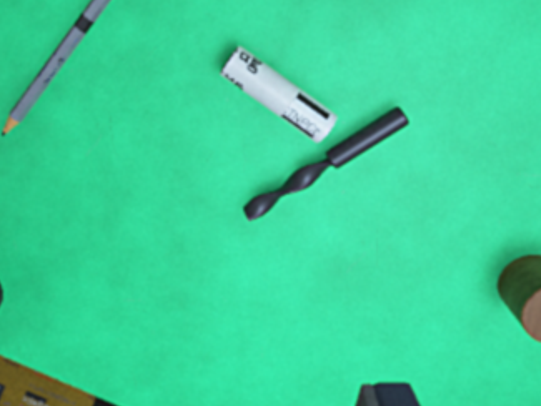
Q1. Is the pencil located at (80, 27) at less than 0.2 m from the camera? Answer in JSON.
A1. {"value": false}

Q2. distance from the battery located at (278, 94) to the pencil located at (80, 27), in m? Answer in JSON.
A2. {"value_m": 0.112}

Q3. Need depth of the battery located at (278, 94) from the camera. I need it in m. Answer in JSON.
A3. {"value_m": 0.358}

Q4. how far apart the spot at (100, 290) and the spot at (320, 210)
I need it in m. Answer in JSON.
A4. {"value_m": 0.144}

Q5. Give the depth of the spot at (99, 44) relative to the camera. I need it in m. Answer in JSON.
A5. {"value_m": 0.364}

